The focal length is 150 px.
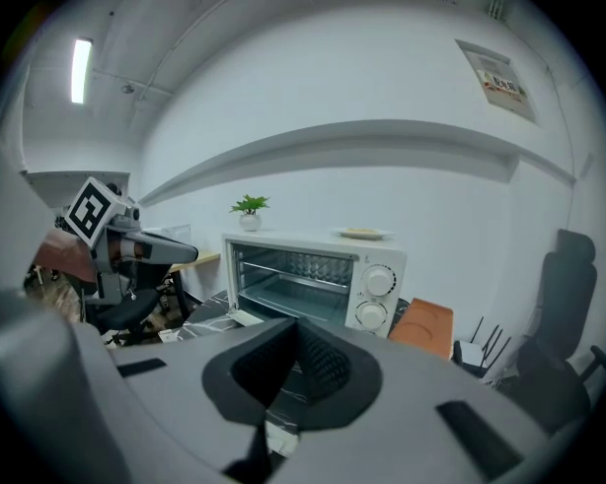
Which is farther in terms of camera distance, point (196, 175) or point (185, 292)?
point (185, 292)

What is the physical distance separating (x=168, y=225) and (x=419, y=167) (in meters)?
2.686

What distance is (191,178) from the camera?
4.179 ft

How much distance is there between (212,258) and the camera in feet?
3.750

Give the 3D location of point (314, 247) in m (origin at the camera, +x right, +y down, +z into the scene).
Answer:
(0.020, 0.010, 0.255)

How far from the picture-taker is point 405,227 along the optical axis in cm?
63.5

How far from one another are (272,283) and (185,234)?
1.074m

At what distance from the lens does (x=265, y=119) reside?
0.693 metres

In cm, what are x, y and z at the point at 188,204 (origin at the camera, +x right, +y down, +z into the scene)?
(-123.9, -41.0, 134.6)

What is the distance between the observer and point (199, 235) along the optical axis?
1301 millimetres

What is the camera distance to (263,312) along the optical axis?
36.4cm

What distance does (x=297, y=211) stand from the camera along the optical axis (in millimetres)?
852

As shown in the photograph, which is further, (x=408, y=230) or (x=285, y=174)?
(x=285, y=174)

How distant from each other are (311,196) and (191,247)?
2.335ft

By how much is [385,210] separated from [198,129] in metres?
1.565

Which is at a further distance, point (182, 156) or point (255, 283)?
point (182, 156)

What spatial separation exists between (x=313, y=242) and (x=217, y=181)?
4.092 ft

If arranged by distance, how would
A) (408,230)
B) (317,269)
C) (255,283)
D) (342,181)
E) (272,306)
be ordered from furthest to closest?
(342,181), (408,230), (317,269), (255,283), (272,306)

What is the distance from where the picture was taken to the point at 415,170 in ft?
1.899

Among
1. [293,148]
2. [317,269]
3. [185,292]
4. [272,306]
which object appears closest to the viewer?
[272,306]

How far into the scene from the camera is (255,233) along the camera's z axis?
1.151 ft

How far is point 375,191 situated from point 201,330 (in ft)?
2.897

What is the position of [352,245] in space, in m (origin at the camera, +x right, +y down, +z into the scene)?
(0.078, 0.006, 0.227)
